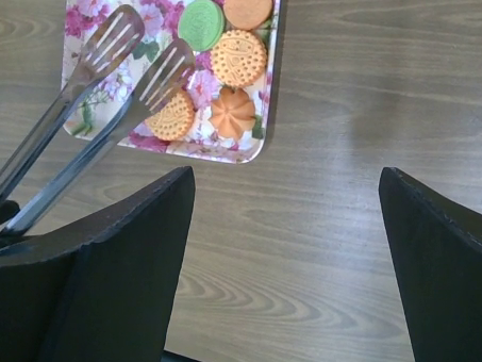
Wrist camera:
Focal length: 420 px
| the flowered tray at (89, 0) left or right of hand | Left |
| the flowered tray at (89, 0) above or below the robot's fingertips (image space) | Above |
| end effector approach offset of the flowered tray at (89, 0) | 26.6 centimeters |
